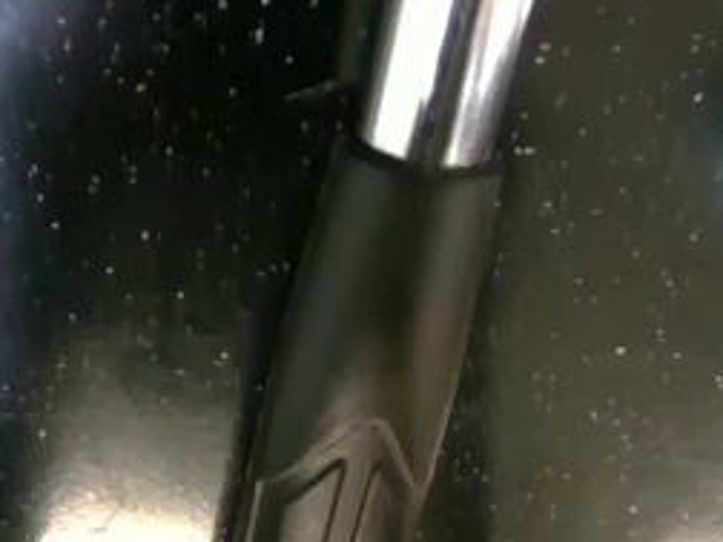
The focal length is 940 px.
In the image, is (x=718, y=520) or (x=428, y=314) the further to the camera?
(x=718, y=520)

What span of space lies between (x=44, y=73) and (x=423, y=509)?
0.055 m

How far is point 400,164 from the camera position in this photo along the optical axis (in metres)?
0.076

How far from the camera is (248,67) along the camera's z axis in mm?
76

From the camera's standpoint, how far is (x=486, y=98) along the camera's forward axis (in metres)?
0.075

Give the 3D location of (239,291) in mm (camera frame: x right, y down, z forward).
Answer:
(-11, 2, 84)

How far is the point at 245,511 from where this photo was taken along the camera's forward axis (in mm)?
89

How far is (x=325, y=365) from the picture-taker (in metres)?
0.082

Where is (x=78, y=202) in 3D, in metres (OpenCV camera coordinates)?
(-0.024, -0.006, 0.078)

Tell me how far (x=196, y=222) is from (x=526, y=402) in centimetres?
3.6

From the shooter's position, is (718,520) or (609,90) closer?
(609,90)

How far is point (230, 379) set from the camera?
88mm

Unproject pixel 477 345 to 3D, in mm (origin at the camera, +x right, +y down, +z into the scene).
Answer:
(10, 7, 89)

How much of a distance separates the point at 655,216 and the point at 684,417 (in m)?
0.022

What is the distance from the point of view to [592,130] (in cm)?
8.2

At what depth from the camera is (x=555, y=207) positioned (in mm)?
85

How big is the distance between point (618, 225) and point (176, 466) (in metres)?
0.047

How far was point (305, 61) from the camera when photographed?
0.251 ft

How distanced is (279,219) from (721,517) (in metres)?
0.057
